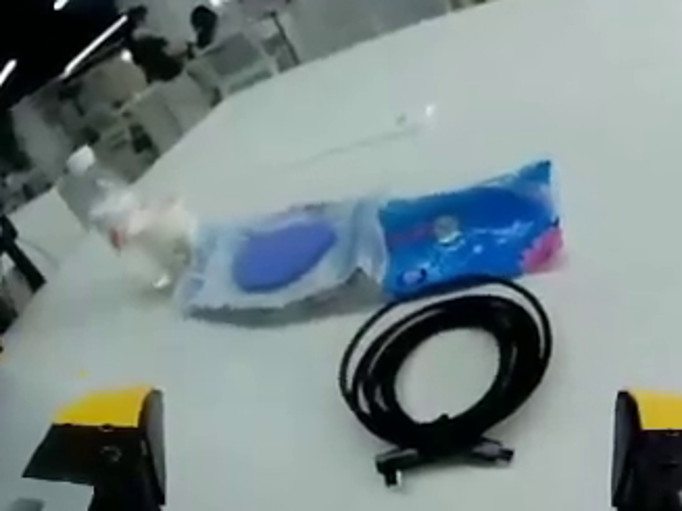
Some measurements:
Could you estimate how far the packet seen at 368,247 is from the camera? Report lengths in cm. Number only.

31.4

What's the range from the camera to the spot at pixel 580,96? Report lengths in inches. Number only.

15.1

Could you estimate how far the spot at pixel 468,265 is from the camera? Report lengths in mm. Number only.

278

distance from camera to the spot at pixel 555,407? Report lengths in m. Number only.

0.190

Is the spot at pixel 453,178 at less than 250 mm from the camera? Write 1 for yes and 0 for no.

0

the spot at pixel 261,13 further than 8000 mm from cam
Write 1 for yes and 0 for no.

0

